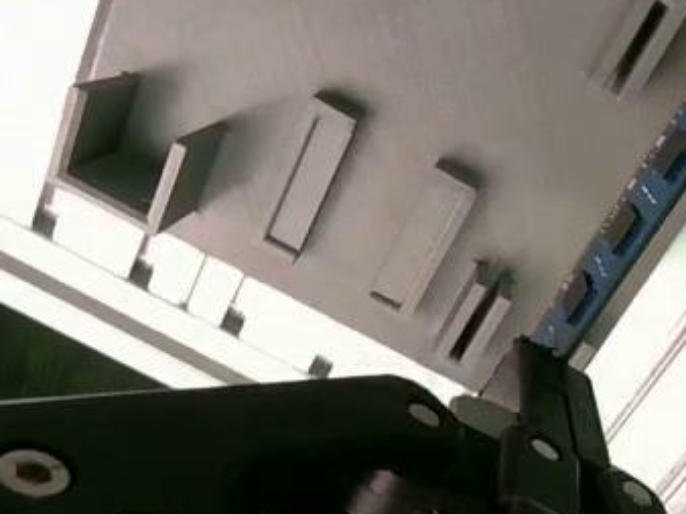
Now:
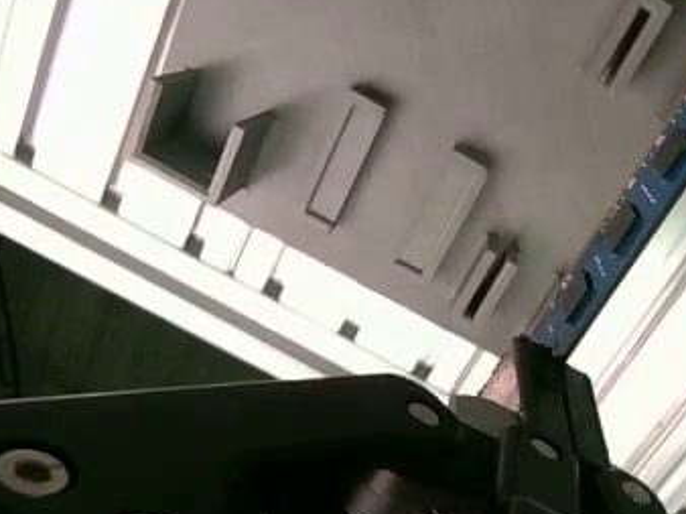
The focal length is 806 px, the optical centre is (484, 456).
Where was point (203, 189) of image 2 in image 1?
[141, 216]
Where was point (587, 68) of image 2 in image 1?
[593, 72]
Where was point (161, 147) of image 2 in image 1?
[89, 165]
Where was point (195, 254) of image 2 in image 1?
[143, 285]
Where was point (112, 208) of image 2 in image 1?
[46, 232]
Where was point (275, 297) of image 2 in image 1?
[234, 333]
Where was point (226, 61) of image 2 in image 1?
[169, 65]
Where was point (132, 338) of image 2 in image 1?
hidden
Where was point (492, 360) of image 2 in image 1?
hidden
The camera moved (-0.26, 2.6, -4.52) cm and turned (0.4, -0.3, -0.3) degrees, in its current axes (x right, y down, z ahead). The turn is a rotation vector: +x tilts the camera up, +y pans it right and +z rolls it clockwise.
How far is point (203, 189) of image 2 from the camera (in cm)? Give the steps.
Match in image 1: (141, 216)
Lens distortion: small
Corrected for the turn = (141, 216) rotated by (-0.4, 0.3, 0.3) degrees = (148, 221)
Shift in x = 148 - 203 = -55 px
Pixels from centre = 148 - 484 = -336 px
Depth = (focal length × move right - pixels from centre × move ahead) / shift = (806 × (-0.26) - (-336) × (-4.52)) / (-55) = (-209.56 - 1518.72) / (-55) = -1728.28 / (-55) = 31.4 cm
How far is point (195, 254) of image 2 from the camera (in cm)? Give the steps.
Match in image 1: (143, 285)
Lens distortion: small
Corrected for the turn = (143, 285) rotated by (-0.4, 0.3, 0.3) degrees = (149, 289)
Shift in x = 149 - 195 = -46 px
Pixels from centre = 149 - 484 = -335 px
Depth = (focal length × move right - pixels from centre × move ahead) / shift = (806 × (-0.26) - (-335) × (-4.52)) / (-46) = (-209.56 - 1514.2) / (-46) = -1723.76 / (-46) = 37.5 cm
